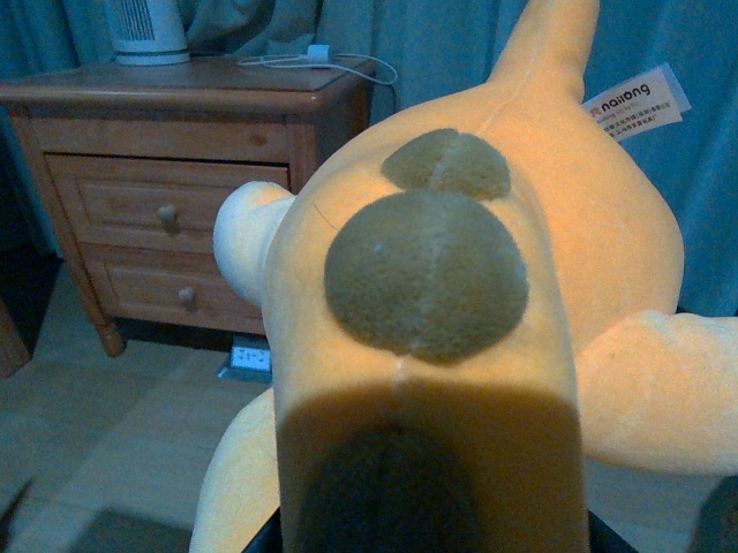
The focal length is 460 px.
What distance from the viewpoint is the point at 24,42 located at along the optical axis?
3.306 ft

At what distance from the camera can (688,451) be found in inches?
4.00

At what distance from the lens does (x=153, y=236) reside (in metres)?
0.76

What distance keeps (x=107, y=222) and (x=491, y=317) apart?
83.6 cm

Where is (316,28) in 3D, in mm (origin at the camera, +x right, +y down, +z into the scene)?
(-101, -490, 879)

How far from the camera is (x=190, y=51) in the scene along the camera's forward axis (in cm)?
90.8

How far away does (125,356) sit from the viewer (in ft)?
2.92

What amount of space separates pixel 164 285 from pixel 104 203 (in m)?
0.17

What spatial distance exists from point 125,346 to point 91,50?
0.65 metres

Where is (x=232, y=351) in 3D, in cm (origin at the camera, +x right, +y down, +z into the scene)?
(-26.3, 13.5, 88.1)

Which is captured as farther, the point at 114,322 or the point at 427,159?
the point at 114,322

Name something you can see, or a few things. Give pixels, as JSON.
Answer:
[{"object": "printed tag", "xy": [638, 104]}]

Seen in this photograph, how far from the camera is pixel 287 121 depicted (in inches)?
23.99

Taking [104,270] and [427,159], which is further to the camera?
[104,270]

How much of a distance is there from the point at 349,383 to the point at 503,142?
0.265ft

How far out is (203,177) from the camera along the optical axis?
682 millimetres

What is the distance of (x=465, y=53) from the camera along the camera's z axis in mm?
846

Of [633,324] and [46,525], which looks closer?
[633,324]
